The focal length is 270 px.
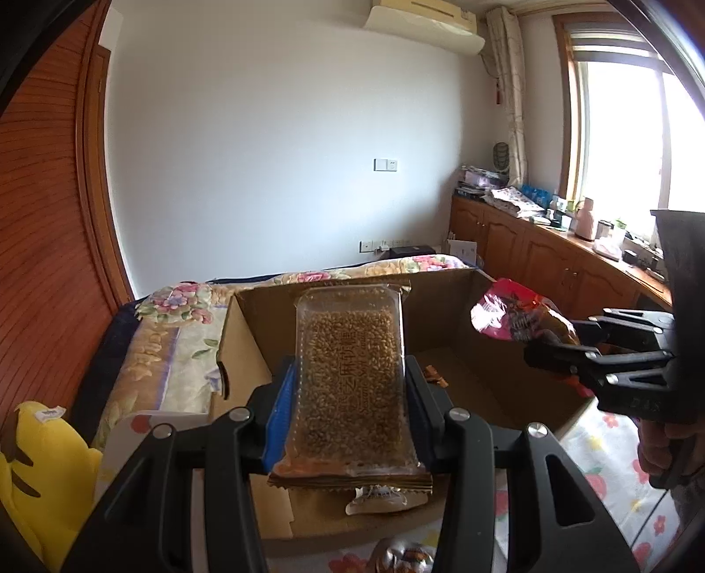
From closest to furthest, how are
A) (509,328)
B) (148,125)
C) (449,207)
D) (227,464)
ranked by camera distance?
(227,464) → (509,328) → (148,125) → (449,207)

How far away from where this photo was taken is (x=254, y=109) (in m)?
1.292

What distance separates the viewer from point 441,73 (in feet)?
4.631

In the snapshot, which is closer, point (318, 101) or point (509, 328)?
point (509, 328)

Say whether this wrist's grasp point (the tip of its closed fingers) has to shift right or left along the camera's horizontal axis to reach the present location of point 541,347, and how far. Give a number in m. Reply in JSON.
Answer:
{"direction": "right", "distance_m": 0.120}

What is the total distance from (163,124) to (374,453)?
75.18 inches

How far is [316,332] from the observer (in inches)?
4.47

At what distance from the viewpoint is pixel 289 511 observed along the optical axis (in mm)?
170

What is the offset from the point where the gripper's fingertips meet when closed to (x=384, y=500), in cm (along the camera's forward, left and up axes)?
(4.5, -2.9, -13.8)

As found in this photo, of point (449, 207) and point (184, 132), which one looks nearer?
point (184, 132)

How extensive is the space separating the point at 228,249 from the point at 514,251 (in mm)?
1850

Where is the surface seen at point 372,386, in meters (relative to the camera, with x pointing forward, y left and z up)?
(0.099, -0.009, -0.036)

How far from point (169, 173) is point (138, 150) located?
0.309m

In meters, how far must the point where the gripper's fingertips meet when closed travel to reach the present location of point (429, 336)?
0.256

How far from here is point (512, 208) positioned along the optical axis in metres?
1.374

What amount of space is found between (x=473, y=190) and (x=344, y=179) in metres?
0.926

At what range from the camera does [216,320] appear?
2.686ft

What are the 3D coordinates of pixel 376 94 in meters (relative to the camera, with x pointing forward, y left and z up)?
(1.429, -0.172, 1.298)

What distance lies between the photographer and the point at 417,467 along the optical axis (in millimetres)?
78

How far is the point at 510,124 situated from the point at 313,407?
210.1cm

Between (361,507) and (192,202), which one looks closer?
(361,507)

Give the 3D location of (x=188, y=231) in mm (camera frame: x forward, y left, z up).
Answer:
(1541, 1069, 406)

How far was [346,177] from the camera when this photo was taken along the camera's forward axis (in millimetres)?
1679

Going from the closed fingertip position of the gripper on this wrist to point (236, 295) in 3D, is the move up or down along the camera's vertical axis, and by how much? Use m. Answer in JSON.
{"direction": "up", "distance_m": 0.032}

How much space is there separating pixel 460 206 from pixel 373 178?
70.1cm

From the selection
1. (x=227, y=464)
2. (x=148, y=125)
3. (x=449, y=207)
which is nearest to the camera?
(x=227, y=464)

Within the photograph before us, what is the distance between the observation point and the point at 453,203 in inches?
76.20
